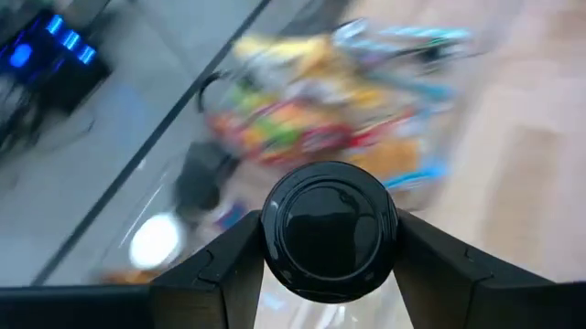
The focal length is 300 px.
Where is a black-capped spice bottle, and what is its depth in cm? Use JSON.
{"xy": [330, 229], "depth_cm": 8.8}
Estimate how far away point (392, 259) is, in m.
0.088
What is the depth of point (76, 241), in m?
1.480
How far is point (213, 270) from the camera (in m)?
0.063
